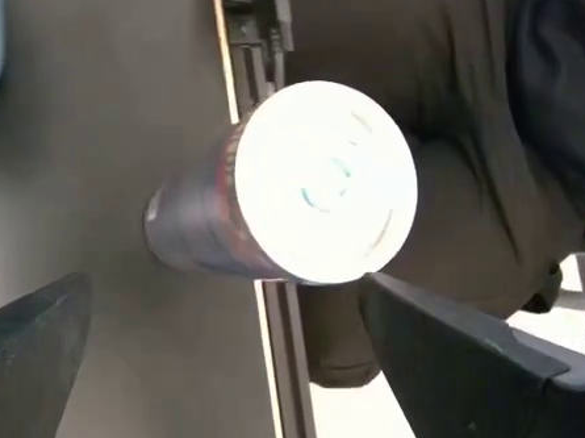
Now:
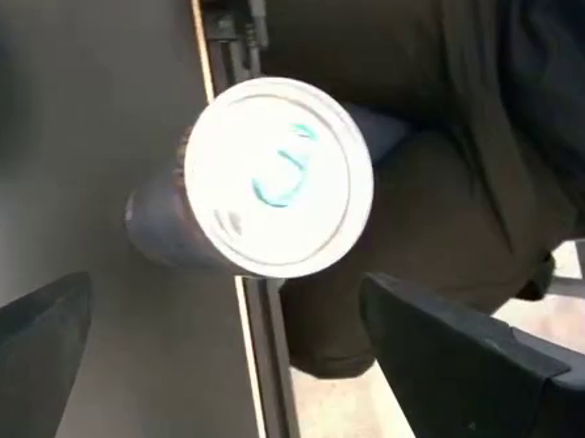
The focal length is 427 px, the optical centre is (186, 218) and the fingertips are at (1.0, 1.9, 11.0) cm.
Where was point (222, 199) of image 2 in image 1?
[270, 201]
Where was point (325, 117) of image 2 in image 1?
[371, 124]
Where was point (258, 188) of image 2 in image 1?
[305, 192]
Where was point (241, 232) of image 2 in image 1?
[284, 233]
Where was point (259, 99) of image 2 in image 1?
[309, 104]
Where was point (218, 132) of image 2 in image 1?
[269, 135]
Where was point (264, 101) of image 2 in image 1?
[314, 106]
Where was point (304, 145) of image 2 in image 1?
[350, 151]
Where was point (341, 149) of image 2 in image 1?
[386, 156]
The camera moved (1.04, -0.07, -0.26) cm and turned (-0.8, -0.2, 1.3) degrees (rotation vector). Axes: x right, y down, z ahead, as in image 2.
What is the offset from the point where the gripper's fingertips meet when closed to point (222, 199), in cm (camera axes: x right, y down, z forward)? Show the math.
Match in image 1: (270, 201)
Lens distortion: small
With the camera's turn undone = (270, 201) rotated by (0.8, 0.2, -1.3) degrees = (271, 193)
Disparity in x = 271 - 222 = 49 px
Pixels from centre = 271 - 186 = 85 px
Depth = (focal length * move right - pixels from centre * move ahead) / disparity = (427 * 1.04 - 85 * (-0.26)) / 49 = (444.08 - (-22.1)) / 49 = 466.18 / 49 = 9.5 cm
Right of the camera = (x - centre x) * depth / focal length = (222 - 186) * 9.5 / 427 = 0.8 cm
Down from the camera = (y - centre y) * depth / focal length = (199 - 218) * 9.5 / 427 = -0.4 cm
Offset = (right, down, depth) - fingertips = (0.8, -0.4, 9.5) - (1.0, 1.9, 11.0) = (-0.2, -2.3, -1.5) cm
Between the fingers? no
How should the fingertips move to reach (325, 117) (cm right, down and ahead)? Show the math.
Match in image 1: (371, 124)
Lens distortion: small
With the camera's turn undone = (371, 124) rotated by (0.8, 0.2, -1.3) degrees = (371, 113)
Disparity in x = 371 - 325 = 46 px
Pixels from centre = 371 - 186 = 185 px
Depth = (focal length * move right - pixels from centre * move ahead) / disparity = (427 * 1.04 - 185 * (-0.26)) / 46 = (444.08 - (-48.1)) / 46 = 492.18 / 46 = 10.7 cm
Right of the camera = (x - centre x) * depth / focal length = (325 - 186) * 10.7 / 427 = 3.5 cm
Down from the camera = (y - centre y) * depth / focal length = (117 - 218) * 10.7 / 427 = -2.5 cm
Offset = (right, down, depth) - fingertips = (3.5, -2.5, 10.7) - (1.0, 1.9, 11.0) = (2.5, -4.4, -0.3) cm
Between the fingers? no
